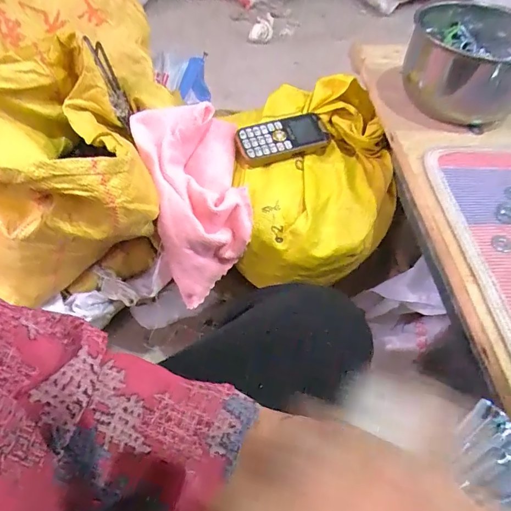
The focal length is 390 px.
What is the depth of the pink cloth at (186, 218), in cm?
50.7
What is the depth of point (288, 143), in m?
0.53
